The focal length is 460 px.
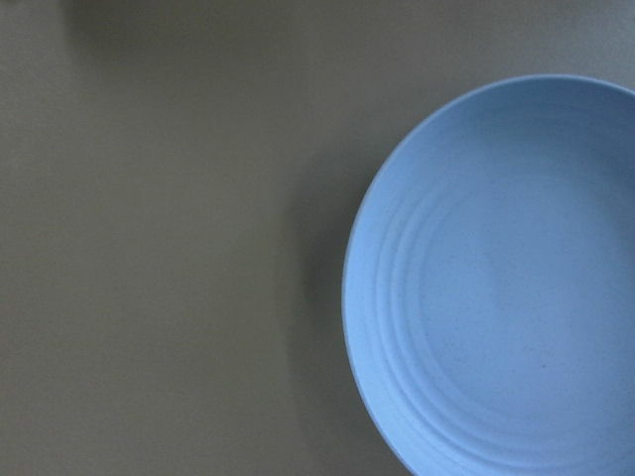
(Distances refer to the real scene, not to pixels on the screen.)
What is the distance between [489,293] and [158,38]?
0.223 meters

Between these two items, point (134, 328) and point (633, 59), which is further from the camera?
point (633, 59)

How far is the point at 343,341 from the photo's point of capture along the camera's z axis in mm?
242

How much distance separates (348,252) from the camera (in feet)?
0.706

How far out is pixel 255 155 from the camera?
0.804ft

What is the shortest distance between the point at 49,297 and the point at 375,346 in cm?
16.5

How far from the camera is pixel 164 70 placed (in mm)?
244

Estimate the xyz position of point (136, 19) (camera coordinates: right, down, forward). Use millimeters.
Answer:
(-97, -118, 245)

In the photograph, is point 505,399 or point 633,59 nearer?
point 505,399

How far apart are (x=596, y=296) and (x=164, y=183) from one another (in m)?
0.241

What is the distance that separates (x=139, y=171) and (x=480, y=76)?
0.195 meters

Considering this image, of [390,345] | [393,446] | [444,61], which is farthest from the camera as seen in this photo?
[444,61]

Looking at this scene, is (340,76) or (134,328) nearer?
(134,328)

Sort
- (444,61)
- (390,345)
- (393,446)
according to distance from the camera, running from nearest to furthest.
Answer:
(393,446) < (390,345) < (444,61)

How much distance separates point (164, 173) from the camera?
0.240 m

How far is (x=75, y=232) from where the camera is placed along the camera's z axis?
233 mm

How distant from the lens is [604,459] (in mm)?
239

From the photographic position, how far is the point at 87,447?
225mm

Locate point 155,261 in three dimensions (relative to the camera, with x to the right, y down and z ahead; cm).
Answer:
(-8.3, 1.0, 23.6)

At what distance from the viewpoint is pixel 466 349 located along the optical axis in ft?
0.802

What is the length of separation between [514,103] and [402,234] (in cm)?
9.2

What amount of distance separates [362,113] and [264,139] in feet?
0.183

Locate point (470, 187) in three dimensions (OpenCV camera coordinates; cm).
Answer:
(8.3, -2.9, 25.2)
